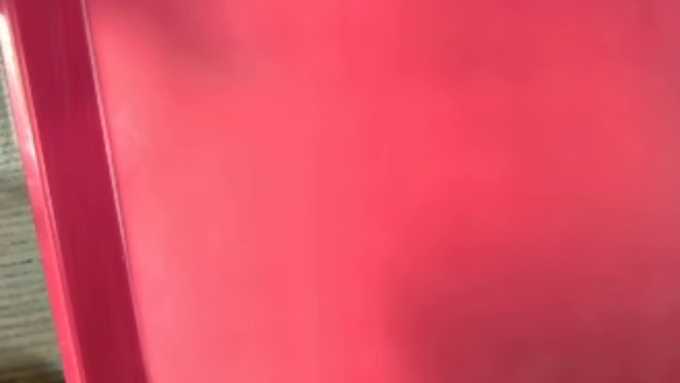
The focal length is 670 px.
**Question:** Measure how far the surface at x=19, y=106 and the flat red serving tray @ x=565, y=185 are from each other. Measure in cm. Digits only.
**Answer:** 14.0

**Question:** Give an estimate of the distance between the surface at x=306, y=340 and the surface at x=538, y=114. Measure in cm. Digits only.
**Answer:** 9.0

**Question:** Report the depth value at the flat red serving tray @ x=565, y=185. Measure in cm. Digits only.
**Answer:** 18.1

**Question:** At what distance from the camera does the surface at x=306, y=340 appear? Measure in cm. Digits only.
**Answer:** 19.1

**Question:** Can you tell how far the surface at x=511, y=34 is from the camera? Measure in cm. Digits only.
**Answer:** 17.8

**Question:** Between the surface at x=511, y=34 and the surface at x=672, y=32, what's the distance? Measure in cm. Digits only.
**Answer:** 4.5

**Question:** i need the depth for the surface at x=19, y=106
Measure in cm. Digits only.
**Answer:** 17.5

